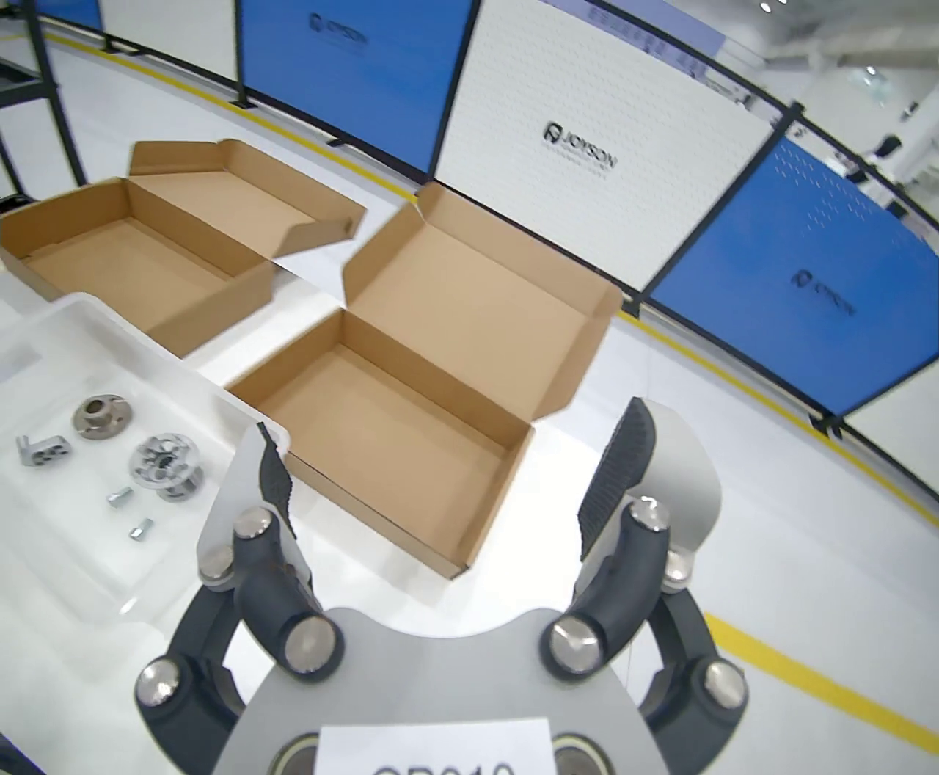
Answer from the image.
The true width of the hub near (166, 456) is 6.8 cm.
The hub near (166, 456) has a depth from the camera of 32.6 cm.
